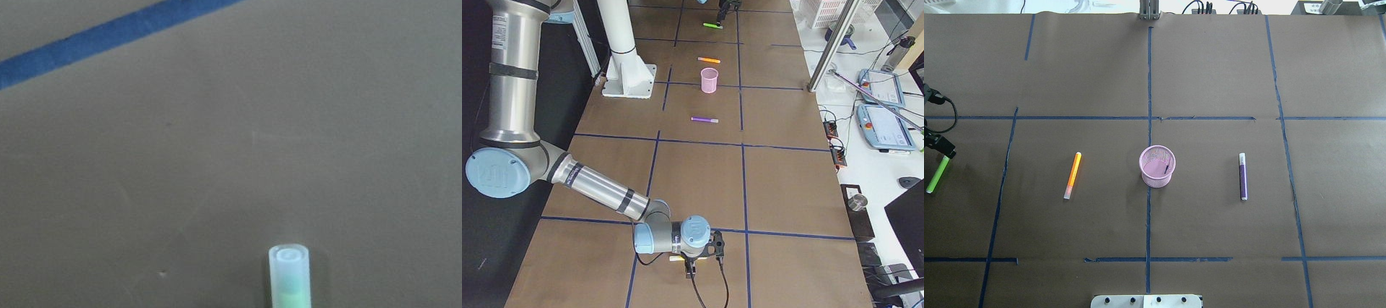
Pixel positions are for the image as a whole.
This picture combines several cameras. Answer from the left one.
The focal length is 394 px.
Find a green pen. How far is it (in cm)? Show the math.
Location: (290, 281)
Edges: (269, 280), (310, 278)
Apparent size = √((310 − 269)² + (280 − 278)²) = 41 px
Physical size ≈ 1.6 cm
Distance from the camera = focal length × physical size ÷ apparent size = 394 × 1.6 ÷ 41 = 15.4 cm
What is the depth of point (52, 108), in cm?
15.3
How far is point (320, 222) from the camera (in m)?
0.160
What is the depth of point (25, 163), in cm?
15.6
